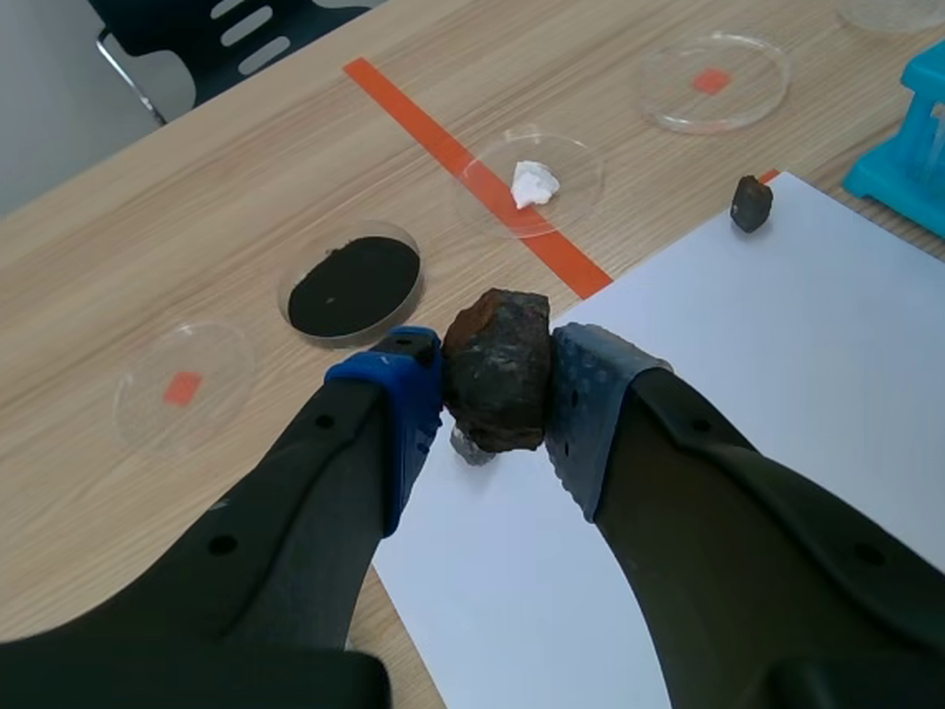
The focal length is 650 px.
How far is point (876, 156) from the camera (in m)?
0.318
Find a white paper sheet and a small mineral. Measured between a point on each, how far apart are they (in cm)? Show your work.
White paper sheet: at (813, 324), depth ≈ 29.6 cm
Small mineral: at (498, 344), depth ≈ 12.5 cm
Offset in the image plane ≈ 16.2 cm
Depth offset = 29.6 - 12.5 = 17.1 cm
Distance = √(offset in the image plane² + depth offset²) = √(16.2² + 17.1²) = 23.6 cm
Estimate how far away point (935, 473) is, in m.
0.247
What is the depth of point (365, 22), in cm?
55.9
